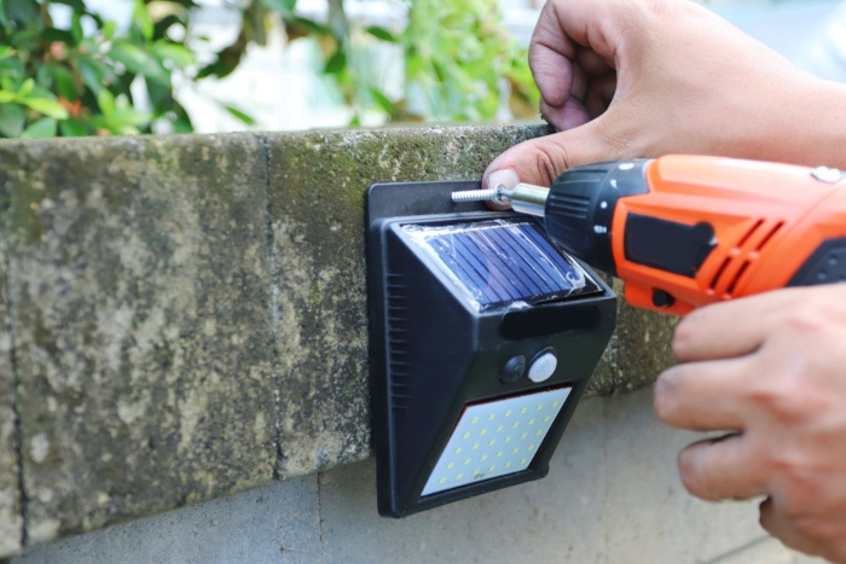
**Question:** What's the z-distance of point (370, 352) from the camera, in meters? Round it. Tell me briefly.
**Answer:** About 0.55 meters from the camera.

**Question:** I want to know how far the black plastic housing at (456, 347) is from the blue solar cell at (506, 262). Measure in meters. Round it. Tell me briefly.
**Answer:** approx 0.05 meters

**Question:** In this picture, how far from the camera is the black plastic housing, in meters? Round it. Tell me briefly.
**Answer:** About 0.52 meters.

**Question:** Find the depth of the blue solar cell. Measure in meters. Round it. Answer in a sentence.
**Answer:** I'd estimate 0.54 meters.

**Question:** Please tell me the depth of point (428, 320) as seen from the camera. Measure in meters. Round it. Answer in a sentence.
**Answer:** The depth is 0.52 meters.

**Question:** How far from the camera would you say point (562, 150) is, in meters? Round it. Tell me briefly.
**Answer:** 0.58 meters from the camera.

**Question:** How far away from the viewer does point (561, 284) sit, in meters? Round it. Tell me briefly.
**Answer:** Roughly 0.55 meters from the viewpoint.

